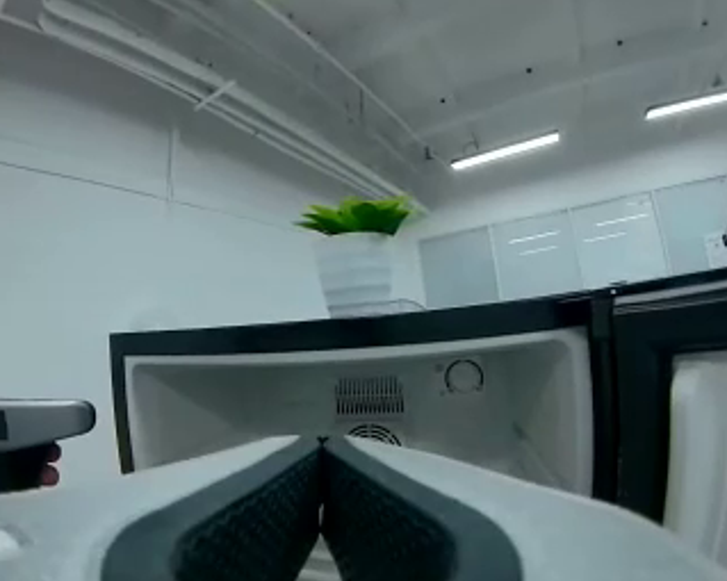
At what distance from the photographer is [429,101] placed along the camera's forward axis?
3895mm

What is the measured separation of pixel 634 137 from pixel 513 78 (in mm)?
1865

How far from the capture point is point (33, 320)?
4.637ft

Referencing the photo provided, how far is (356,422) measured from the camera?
0.441 m

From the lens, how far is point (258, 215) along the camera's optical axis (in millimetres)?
2990

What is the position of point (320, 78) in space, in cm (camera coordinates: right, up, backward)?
(-40.3, 210.4, -304.5)

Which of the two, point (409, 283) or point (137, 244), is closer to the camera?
point (137, 244)

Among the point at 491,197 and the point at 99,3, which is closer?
the point at 99,3

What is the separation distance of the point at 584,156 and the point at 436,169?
2.120 meters

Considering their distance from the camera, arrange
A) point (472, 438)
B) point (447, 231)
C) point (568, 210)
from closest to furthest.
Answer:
point (472, 438) → point (568, 210) → point (447, 231)

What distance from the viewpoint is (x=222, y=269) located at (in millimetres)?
2591

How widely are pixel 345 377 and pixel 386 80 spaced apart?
390.2 centimetres

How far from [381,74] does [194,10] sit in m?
2.098

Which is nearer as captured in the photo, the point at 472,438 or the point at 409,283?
the point at 472,438

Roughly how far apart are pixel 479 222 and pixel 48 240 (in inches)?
190.09

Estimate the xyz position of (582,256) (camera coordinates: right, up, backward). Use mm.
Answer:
(2797, 412, -4034)

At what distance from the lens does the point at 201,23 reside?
192.8 centimetres

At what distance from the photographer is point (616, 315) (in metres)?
0.157

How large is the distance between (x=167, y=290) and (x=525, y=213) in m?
4.385

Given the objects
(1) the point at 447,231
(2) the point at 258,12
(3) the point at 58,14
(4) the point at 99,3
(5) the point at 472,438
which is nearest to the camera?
(5) the point at 472,438

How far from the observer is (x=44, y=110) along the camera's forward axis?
148.4 cm

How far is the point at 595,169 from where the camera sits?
3982mm

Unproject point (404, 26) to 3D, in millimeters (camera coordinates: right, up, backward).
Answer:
(425, 2447, -2707)
